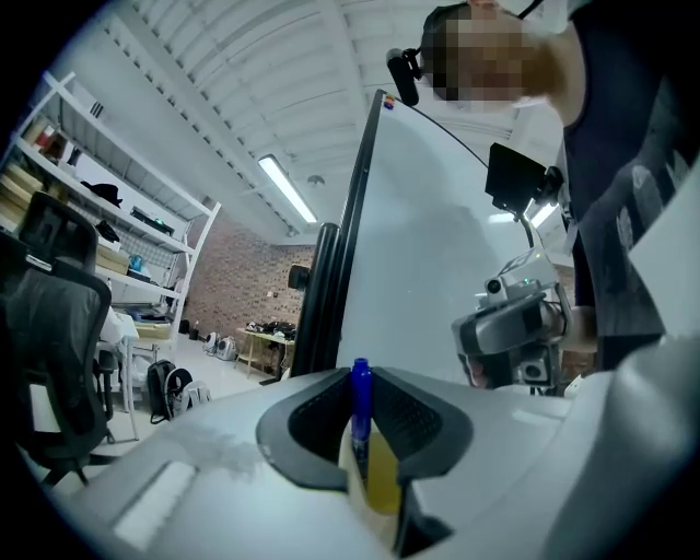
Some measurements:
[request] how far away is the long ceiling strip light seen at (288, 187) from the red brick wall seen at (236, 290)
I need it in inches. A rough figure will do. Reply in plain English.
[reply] My estimate is 99 inches.
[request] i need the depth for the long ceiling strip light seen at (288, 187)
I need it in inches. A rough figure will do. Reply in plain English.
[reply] Approximately 64 inches.
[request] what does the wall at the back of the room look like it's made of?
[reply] brick
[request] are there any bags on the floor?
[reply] yes, a few
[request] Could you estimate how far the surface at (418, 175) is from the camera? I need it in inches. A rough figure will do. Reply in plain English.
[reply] 10 inches or so.
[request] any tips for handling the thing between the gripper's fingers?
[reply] hold it firmly around the barrel without squeezing too hard, and keep the tip off anything you don't want marked.
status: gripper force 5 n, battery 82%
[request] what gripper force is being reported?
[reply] 5 n
